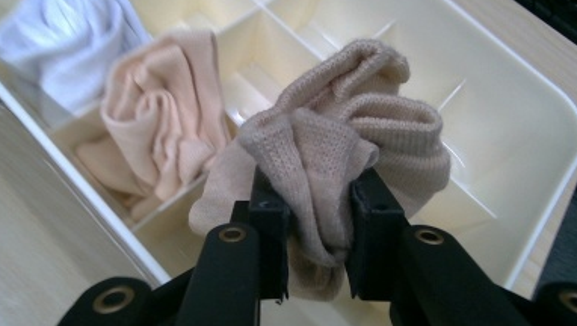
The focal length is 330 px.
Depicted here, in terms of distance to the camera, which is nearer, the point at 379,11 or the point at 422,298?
the point at 422,298

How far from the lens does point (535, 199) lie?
0.155m

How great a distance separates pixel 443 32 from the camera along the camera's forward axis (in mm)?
196

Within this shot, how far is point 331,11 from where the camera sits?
0.235 m

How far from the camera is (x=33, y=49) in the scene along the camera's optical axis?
13.4 cm

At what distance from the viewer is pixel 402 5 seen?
202 mm

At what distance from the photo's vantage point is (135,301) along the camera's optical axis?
0.055 meters

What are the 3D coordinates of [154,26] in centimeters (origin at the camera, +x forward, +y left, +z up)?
(21.8, 9.0, 9.3)

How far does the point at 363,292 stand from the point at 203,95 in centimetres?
11.0

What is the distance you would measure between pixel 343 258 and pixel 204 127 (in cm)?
9.5

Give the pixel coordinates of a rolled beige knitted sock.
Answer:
(352, 136)

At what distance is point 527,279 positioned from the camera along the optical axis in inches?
8.15

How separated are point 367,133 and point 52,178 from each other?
17.5 centimetres

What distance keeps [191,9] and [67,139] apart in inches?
5.23

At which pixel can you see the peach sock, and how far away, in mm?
(159, 113), 145 mm

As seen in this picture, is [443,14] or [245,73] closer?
[443,14]

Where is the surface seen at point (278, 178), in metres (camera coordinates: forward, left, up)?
(0.079, 0.002, -0.004)

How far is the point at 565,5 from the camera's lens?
4.891 ft

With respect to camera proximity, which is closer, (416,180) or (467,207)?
(416,180)
